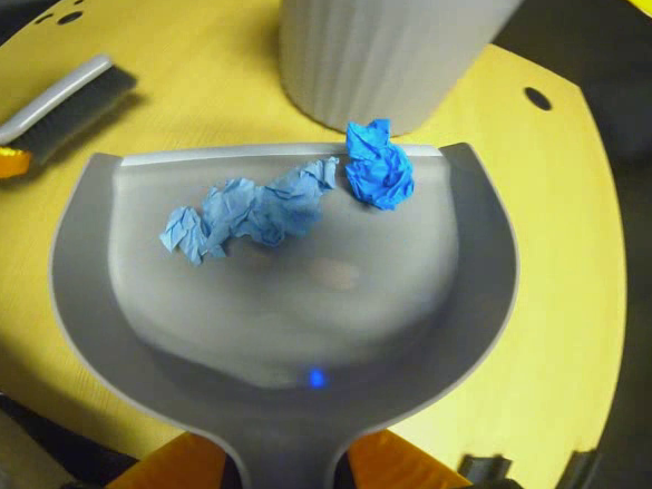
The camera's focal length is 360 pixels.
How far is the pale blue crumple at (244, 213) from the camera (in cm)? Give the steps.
Actual size ~ 8.4 cm
Opposite edges: (159, 235), (321, 195)
Apparent size = sqrt((321 - 159)**2 + (235 - 195)**2) = 167 px
Distance from the camera = focal length * actual size / apparent size = 360 * 8.4 / 167 = 18.1 cm
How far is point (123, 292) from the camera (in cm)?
16.5
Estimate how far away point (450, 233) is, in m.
0.165
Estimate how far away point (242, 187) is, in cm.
17.3
